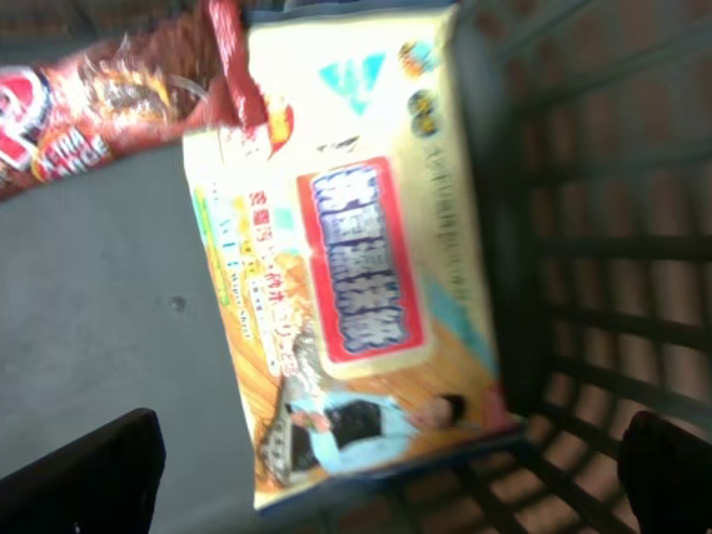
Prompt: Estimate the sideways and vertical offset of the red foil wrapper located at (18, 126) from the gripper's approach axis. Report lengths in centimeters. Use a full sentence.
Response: Aligning the claw with the red foil wrapper located at (18, 126) in the tool frame takes 14.8 centimeters to the left and 3.9 centimeters up.

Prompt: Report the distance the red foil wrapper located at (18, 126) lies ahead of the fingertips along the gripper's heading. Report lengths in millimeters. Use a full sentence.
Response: Along where the gripper points, the separation between its tips and the red foil wrapper located at (18, 126) is 126 millimeters.

